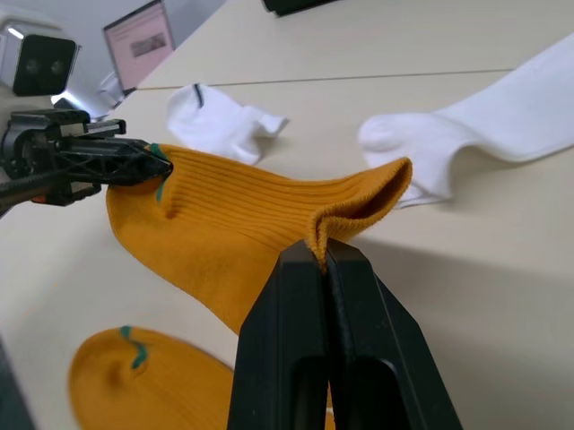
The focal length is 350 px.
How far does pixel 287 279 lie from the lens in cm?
6.9

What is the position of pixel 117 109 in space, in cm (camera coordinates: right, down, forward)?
(-31.9, -19.6, 65.6)

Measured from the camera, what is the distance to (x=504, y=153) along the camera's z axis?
0.212 meters

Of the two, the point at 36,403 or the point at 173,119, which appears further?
the point at 173,119

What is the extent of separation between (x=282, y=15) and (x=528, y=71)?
442mm

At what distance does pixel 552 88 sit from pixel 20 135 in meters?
0.344

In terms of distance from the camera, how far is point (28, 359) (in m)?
0.303

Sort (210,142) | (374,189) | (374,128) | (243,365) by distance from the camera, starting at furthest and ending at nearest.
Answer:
(210,142) > (374,128) > (374,189) > (243,365)

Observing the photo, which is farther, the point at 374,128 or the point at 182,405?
the point at 374,128

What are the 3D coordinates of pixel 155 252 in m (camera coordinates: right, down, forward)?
(-0.076, 0.022, 0.203)

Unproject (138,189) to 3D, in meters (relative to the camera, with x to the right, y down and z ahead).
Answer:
(-0.094, -0.016, 0.223)

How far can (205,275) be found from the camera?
163mm

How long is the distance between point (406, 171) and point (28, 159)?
23.1 cm

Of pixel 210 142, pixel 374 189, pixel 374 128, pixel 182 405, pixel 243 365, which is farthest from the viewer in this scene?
pixel 210 142

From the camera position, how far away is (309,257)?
7.7 centimetres

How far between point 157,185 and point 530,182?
219 mm

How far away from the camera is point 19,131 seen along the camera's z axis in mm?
216

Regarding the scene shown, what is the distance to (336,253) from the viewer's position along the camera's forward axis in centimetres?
7.8

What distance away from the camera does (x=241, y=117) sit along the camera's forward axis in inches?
15.32

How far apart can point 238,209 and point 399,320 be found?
11.9 cm

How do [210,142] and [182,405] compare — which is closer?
[182,405]

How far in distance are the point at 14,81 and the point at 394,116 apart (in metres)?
0.249

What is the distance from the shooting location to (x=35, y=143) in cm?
21.7
